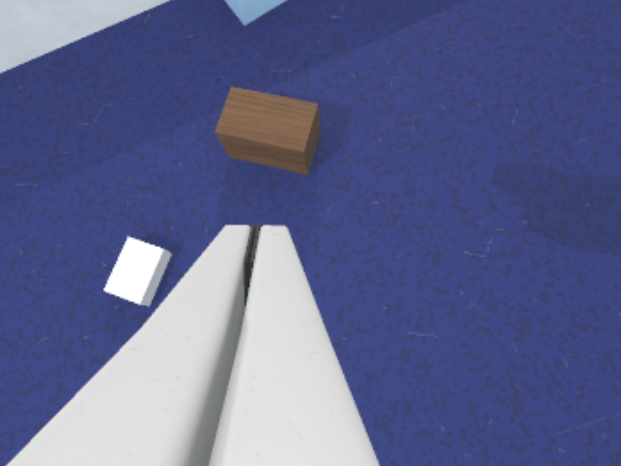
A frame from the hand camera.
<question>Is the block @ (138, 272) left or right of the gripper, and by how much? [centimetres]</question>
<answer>11.7 to the left</answer>
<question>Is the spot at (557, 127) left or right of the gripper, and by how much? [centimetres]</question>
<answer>24.0 to the right</answer>
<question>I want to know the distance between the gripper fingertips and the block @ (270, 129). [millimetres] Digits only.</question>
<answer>243</answer>
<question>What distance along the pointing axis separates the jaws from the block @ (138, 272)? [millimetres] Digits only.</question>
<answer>209</answer>
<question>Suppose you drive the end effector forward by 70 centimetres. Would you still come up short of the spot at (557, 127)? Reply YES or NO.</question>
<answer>NO</answer>
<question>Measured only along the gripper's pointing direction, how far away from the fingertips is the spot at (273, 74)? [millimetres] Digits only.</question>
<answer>337</answer>
